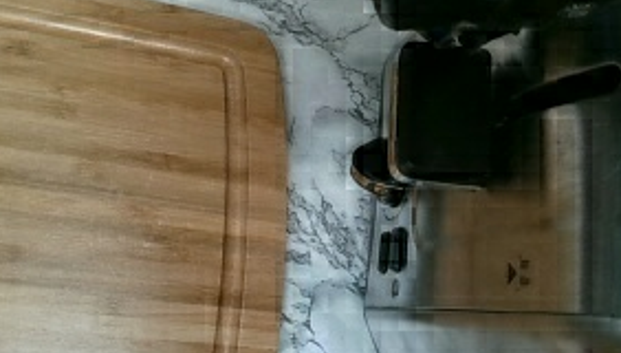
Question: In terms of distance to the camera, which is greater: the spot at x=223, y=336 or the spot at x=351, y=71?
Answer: The spot at x=351, y=71.

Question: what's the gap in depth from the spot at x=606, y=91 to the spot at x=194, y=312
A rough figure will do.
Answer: 5 in.

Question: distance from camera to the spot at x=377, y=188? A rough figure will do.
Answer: 10 in.

